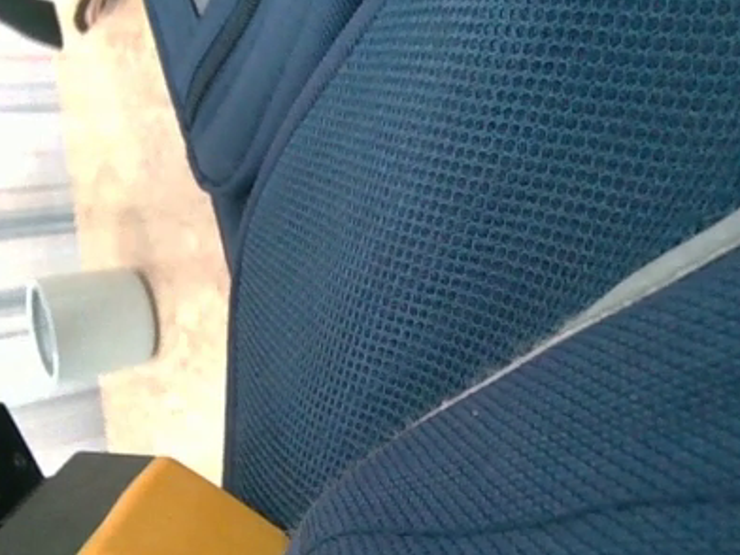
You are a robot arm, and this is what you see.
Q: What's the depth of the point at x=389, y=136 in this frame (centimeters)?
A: The camera is 12.2cm from the point at x=389, y=136.
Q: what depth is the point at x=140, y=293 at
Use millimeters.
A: 517mm from the camera.
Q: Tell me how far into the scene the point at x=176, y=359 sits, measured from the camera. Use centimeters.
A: Its depth is about 50.1cm.
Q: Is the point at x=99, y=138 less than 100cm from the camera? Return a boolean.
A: true
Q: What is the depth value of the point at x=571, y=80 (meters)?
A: Depth: 0.101m.
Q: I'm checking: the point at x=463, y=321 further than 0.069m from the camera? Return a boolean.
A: true
